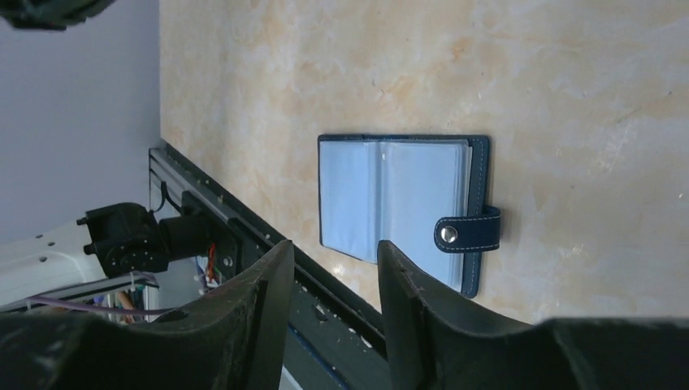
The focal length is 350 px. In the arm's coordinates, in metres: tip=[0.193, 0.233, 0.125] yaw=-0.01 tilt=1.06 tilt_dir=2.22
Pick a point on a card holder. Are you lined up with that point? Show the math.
Card holder: pixel (403, 183)
Spot straight below the gripper: (446, 221)
Gap right in the picture ≈ -0.045 m
Gap up in the picture ≈ 0.020 m
Picture right, in the arm's axes = (cos(yaw), sin(yaw)) = (cos(-0.01), sin(-0.01)) = (1.000, -0.010)
Picture up, in the arm's axes = (-sin(yaw), cos(yaw)) = (0.010, 1.000)
Move = gap right × picture right + gap up × picture up = -0.045 × (1.000, -0.010) + 0.020 × (0.010, 1.000) = (-0.045, 0.020) m
Goal = tip + move = (0.193, 0.233) + (-0.045, 0.020) = (0.148, 0.253) m
Distance to move = √((-0.045)² + 0.020²) = 0.049 m
Lined up (within 0.02 m)? 0.049 ≥ 0.02, so no
